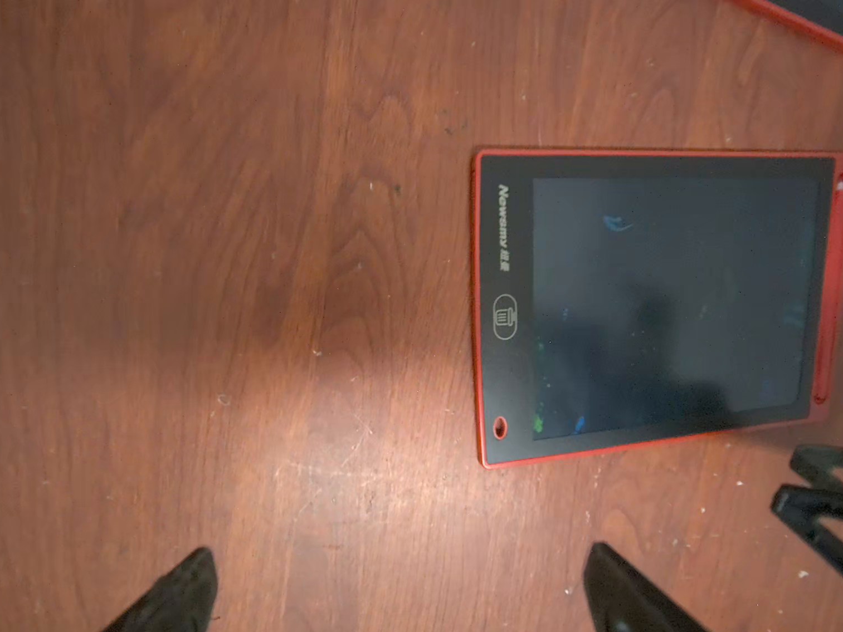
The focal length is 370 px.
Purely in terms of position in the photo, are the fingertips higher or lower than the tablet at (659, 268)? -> Lower
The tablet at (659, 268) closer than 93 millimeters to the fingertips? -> Nope
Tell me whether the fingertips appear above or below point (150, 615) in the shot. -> Above
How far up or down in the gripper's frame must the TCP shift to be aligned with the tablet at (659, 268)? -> Up 33 millimeters
